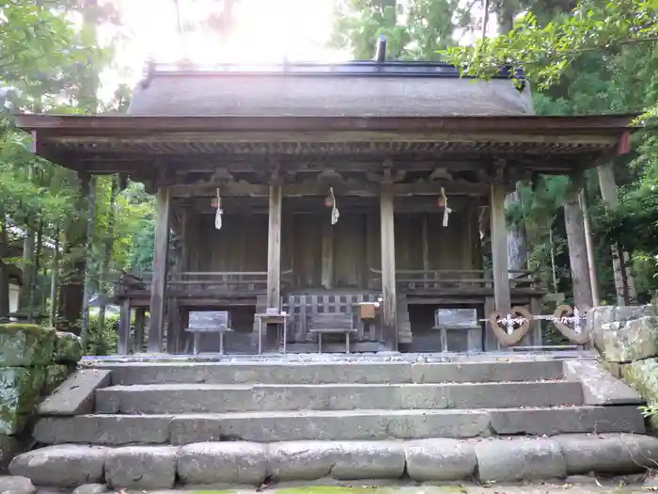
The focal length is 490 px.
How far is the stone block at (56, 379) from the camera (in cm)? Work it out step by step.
Edge pixels: (43, 393), (71, 366)
Physical span ≈ 37.2 cm
Apparent span = sqrt((71 - 43)^2 + (393 - 366)^2) = 39 px
Depth = focal length * physical span / apparent span = 490 * 37.2 / 39 = 467.4 cm
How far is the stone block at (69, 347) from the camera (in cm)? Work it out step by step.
Edge pixels: (67, 331), (67, 364)
Physical span ≈ 32.7 cm
Apparent span = 364 - 331 = 33 px
Depth = focal length * physical span / apparent span = 490 * 32.7 / 33 = 485.5 cm
